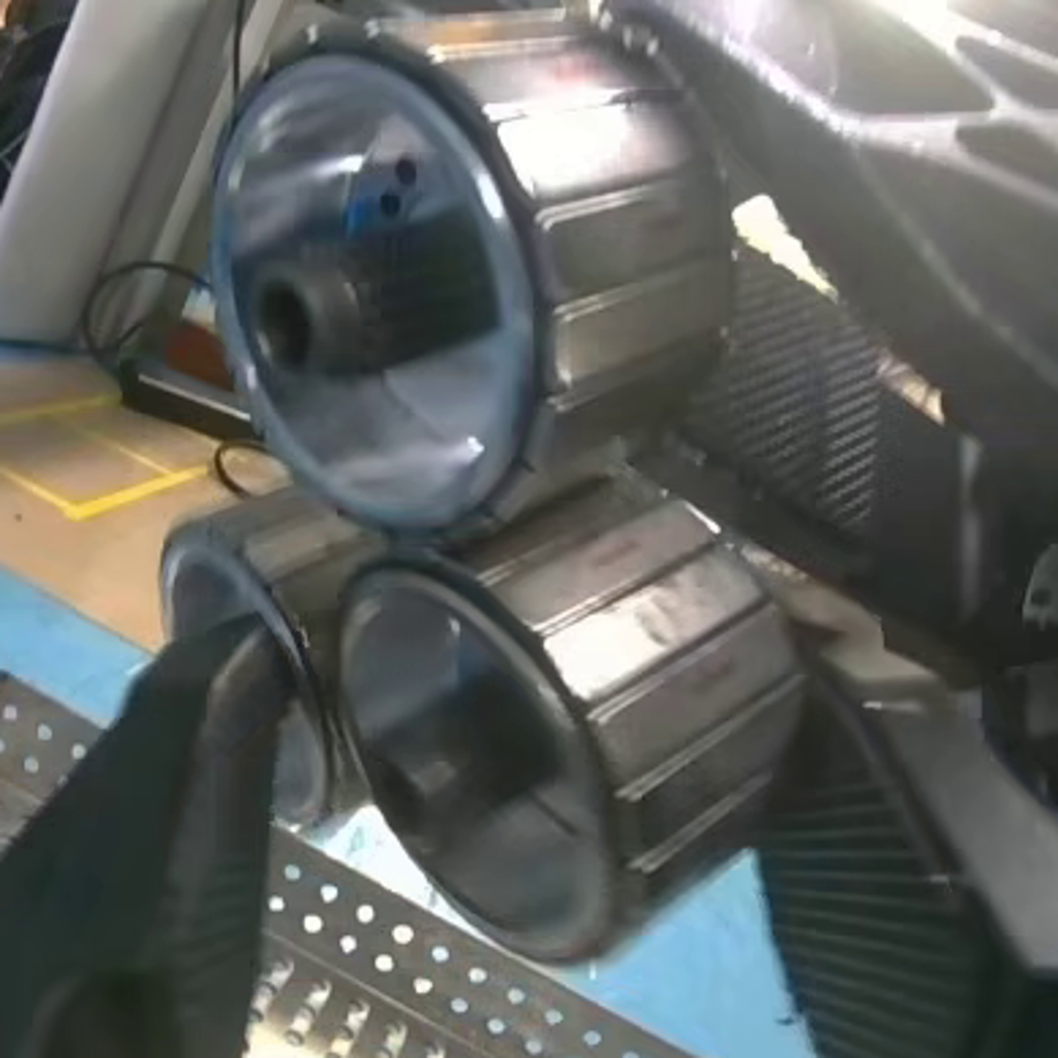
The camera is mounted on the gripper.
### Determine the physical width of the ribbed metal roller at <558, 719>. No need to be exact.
0.04 meters.

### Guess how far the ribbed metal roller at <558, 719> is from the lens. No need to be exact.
0.07 meters.

